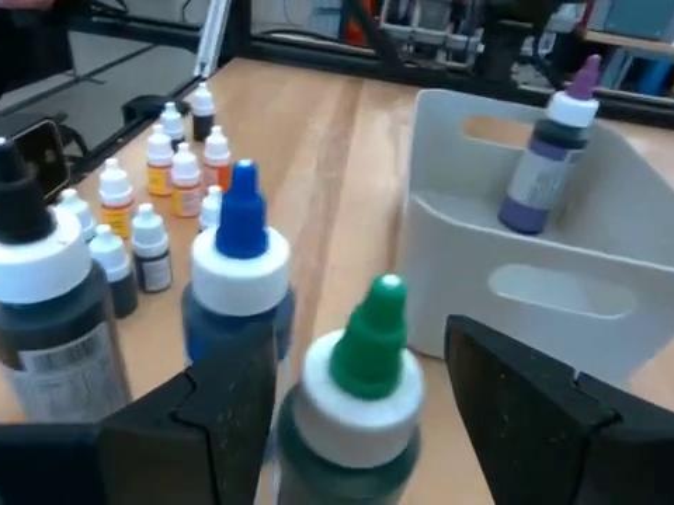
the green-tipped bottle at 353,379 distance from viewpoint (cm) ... 9
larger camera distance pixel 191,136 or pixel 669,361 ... pixel 191,136
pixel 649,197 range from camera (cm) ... 26
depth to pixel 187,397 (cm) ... 6
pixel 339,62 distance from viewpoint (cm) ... 63
